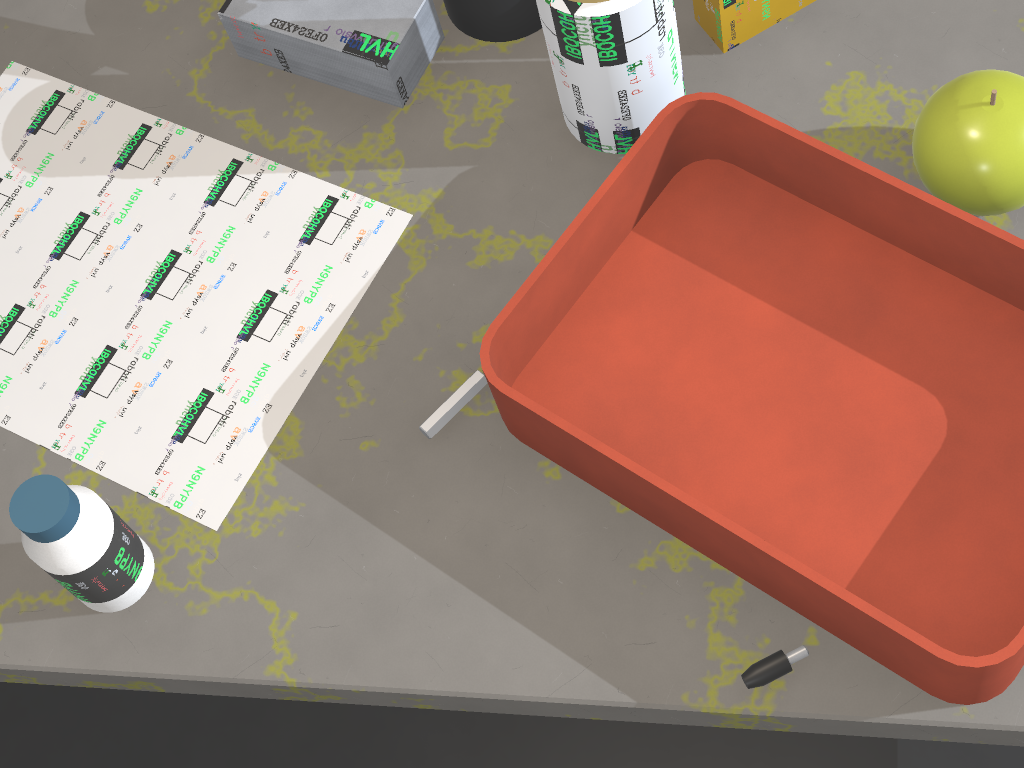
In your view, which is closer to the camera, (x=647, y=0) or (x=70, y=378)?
(x=647, y=0)

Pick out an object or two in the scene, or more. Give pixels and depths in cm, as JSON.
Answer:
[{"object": "bottle", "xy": [81, 543], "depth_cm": 80.5}]

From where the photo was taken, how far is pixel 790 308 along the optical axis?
0.875m

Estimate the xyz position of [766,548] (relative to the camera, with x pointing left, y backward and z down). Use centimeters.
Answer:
(-11.5, -76.0, 7.5)

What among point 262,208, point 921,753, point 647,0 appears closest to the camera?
point 647,0

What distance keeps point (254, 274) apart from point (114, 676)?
23.7cm

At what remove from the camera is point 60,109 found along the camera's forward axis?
102.4 cm

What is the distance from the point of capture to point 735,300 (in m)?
0.883

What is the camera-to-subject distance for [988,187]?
83.7cm

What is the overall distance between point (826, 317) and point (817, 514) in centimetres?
11.0

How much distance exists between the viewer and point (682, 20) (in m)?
0.975

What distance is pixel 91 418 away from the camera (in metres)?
0.921

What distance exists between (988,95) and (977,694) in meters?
0.296

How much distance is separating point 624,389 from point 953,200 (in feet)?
0.634

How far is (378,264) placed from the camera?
93.4 centimetres

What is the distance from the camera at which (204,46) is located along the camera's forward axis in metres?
1.027

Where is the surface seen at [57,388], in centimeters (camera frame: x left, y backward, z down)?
(25.3, -93.3, 0.3)

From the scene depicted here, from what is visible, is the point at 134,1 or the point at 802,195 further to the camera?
the point at 134,1
